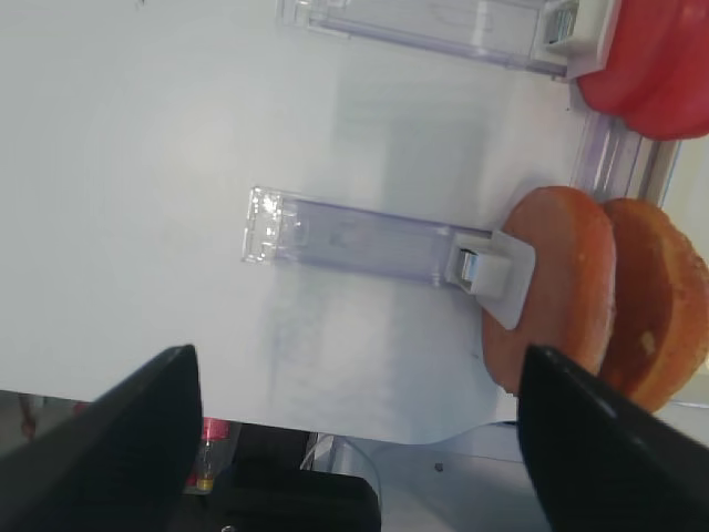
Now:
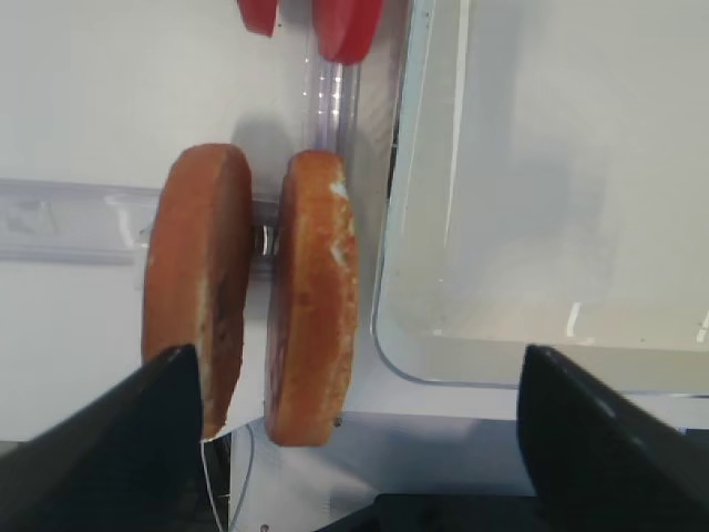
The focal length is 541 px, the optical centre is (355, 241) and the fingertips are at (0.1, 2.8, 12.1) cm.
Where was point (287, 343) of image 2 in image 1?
[664, 327]
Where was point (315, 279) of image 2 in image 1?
[687, 281]
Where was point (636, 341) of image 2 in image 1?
out of view
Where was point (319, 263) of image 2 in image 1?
[687, 270]
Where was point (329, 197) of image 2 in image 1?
[673, 229]
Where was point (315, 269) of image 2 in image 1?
[684, 274]
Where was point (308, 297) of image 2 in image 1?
[684, 293]
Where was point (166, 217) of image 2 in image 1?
[582, 227]
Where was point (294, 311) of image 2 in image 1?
[674, 303]
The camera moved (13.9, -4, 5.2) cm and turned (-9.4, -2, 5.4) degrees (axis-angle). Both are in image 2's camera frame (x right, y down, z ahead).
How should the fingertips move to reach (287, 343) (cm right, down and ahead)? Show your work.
In image 1: (664, 327)
Lens distortion: small
Corrected for the turn = (664, 327) rotated by (9.4, 2, -5.4) degrees = (690, 208)
Shift in x = 690 - 287 = 403 px
Pixels from centre = 690 - 355 = 335 px
Depth = (focal length × move right - pixels from centre × move ahead) / shift = (541 × 13.9 - 335 × 5.2) / 403 = (7519.9 - 1742) / 403 = 5777.9 / 403 = 14.3 cm
Right of the camera = (x - centre x) × depth / focal length = (287 - 355) × 14.3 / 541 = -1.8 cm
Down from the camera = (y - centre y) × depth / focal length = (343 - 241) × 14.3 / 541 = 2.7 cm
From the fingertips = (right, down, depth) - fingertips = (-1.8, 2.7, 14.3) - (0.1, 2.8, 12.1) = (-1.9, -0.1, 2.2) cm
Between the fingers? no
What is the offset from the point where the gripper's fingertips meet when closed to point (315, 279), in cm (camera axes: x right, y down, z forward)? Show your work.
In image 1: (687, 281)
Lens distortion: small
Corrected for the turn = (687, 281) rotated by (9.4, 2, -5.4) degrees = (714, 159)
Shift in x = 714 - 315 = 399 px
Pixels from centre = 714 - 355 = 359 px
Depth = (focal length × move right - pixels from centre × move ahead) / shift = (541 × 13.9 - 359 × 5.2) / 399 = (7519.9 - 1866.8) / 399 = 5653.1 / 399 = 14.2 cm
Right of the camera = (x - centre x) × depth / focal length = (315 - 355) × 14.2 / 541 = -1.0 cm
Down from the camera = (y - centre y) × depth / focal length = (279 - 241) × 14.2 / 541 = 1.0 cm
From the fingertips = (right, down, depth) - fingertips = (-1.0, 1.0, 14.2) - (0.1, 2.8, 12.1) = (-1.1, -1.8, 2.1) cm
Between the fingers? no
